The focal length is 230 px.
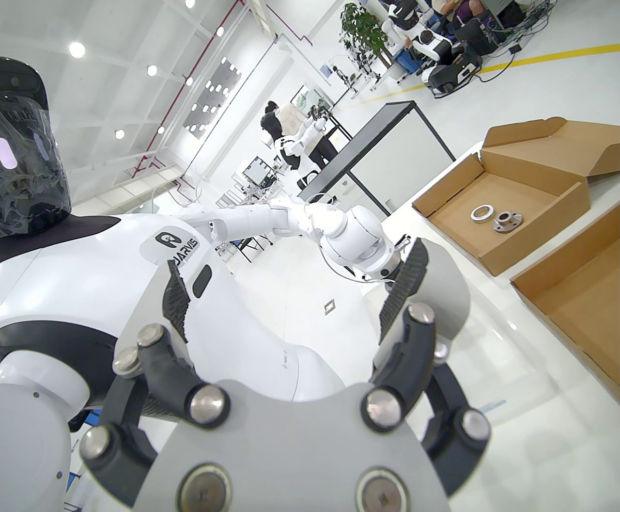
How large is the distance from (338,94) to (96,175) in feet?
16.42

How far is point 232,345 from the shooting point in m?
0.37

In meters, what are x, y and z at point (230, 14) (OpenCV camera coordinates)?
(-1.250, -4.553, 4.214)

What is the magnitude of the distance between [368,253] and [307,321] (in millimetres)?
1888

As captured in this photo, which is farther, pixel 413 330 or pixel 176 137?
pixel 176 137

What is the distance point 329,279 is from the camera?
7.828ft

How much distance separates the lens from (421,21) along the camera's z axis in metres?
2.32

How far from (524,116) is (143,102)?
570.2 cm

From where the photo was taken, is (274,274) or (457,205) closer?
(457,205)

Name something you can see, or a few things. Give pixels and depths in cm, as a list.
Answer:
- white gridded ceiling (126, 57): 350.2 cm
- red pipe (170, 113): 508.0 cm
- black-framed cabinet (388, 144): 98.3 cm
- potted plant (360, 24): 319.1 cm

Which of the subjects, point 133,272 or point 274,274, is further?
point 274,274

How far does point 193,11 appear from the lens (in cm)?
375.7

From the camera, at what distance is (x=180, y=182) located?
18.194 feet

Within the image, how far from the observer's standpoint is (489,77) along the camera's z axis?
2.33 meters

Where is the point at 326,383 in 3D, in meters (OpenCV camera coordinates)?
(0.061, 0.277, 0.477)

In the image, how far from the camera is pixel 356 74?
13.724 feet

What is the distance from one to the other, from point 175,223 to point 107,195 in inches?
221.47

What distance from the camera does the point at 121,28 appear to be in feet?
10.23
